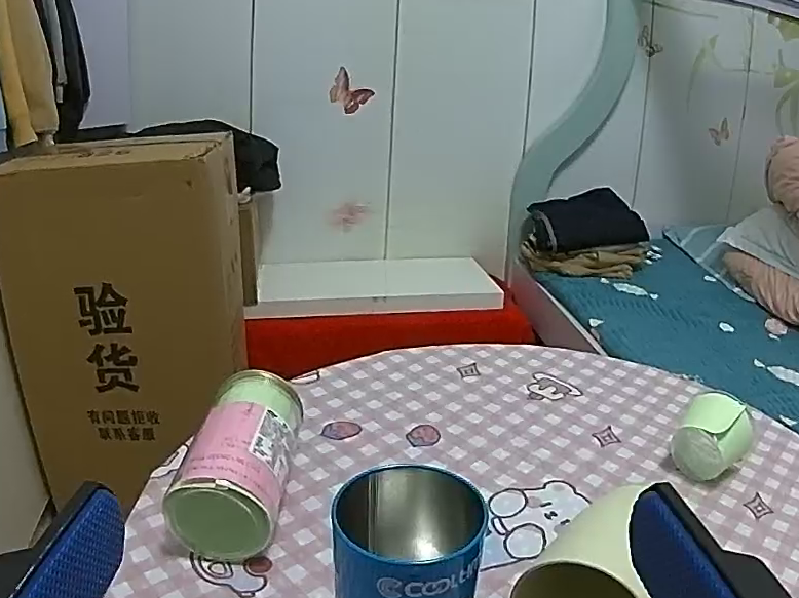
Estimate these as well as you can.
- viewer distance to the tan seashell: no tan seashell in view
- pink can position in the image: (232, 466)
- tall cardboard box position in the image: (121, 302)
